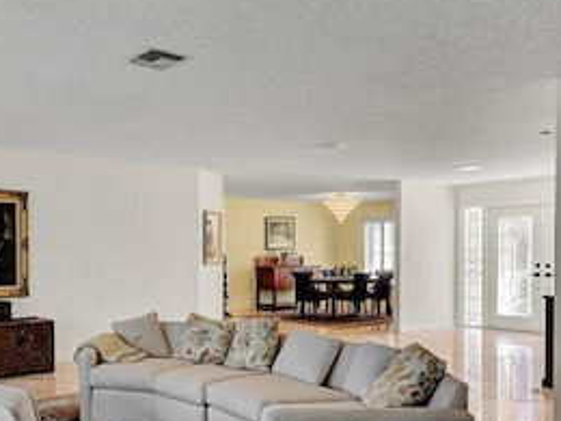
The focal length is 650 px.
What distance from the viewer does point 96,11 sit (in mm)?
3160

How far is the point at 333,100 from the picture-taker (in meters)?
5.22

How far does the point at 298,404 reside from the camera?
133 inches

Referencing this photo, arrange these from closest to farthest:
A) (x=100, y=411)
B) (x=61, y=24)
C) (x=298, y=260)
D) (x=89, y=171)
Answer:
1. (x=61, y=24)
2. (x=100, y=411)
3. (x=89, y=171)
4. (x=298, y=260)

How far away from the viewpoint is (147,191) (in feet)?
27.0

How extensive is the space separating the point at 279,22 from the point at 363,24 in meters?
0.44

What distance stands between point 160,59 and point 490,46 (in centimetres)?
190

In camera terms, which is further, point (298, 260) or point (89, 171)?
point (298, 260)

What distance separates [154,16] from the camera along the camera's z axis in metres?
3.26

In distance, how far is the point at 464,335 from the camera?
33.9ft

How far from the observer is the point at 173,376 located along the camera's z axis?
4.31m

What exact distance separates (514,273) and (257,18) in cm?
874

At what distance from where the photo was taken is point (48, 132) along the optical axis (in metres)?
5.95

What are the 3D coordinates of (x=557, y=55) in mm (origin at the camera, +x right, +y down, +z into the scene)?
(1594, -902, 4357)

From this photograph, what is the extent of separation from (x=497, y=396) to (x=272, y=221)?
8880 mm

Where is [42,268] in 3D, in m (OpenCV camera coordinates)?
(-2.72, 0.65, 7.01)

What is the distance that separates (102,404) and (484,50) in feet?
11.2

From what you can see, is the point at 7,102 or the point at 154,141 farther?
the point at 154,141

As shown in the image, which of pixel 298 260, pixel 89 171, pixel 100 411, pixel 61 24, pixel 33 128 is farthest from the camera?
pixel 298 260

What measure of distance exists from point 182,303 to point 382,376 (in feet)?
18.3

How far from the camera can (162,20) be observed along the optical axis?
3.32 m

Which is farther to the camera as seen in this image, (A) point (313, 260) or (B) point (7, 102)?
(A) point (313, 260)

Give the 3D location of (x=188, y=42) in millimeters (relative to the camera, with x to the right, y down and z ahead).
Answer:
(-532, -929, 3674)
